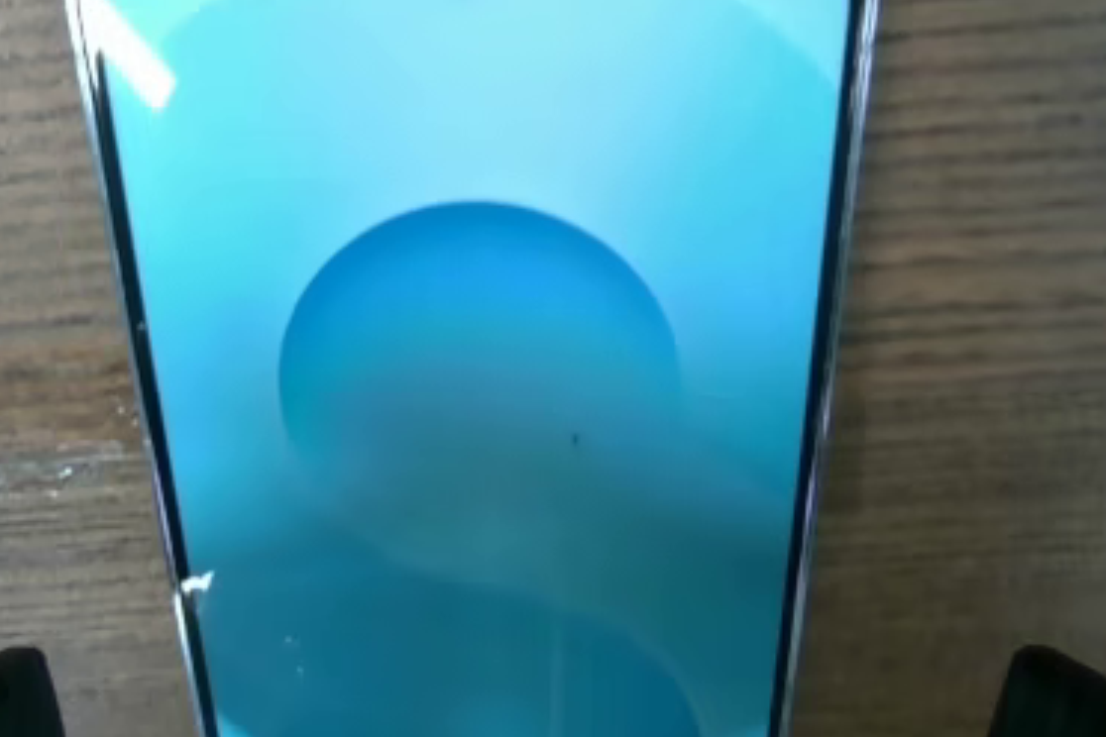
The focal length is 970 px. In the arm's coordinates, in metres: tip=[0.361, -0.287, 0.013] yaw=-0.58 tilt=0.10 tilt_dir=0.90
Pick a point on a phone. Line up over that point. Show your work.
Phone: pixel (477, 117)
Spot straight below the gripper: (525, 585)
Offset right in the picture ~ -0.005 m
Offset up in the picture ~ 0.054 m
Picture right, in the arm's axes = (cos(yaw), sin(yaw)) = (cos(-0.58), sin(-0.58)) = (0.836, -0.548)
Picture up, in the arm's axes = (-sin(yaw), cos(yaw)) = (0.548, 0.836)
Move = offset right * picture right + offset up * picture up = -0.005 * (0.836, -0.548) + 0.054 * (0.548, 0.836) = (0.025, 0.048) m
New position = tip + move = (0.361, -0.287) + (0.025, 0.048) = (0.386, -0.239) m
Length of the move = sqrt(0.025**2 + 0.048**2) = 0.054 m
Already lined up (within 0.02 m)? 0.054 >= 0.02, so no
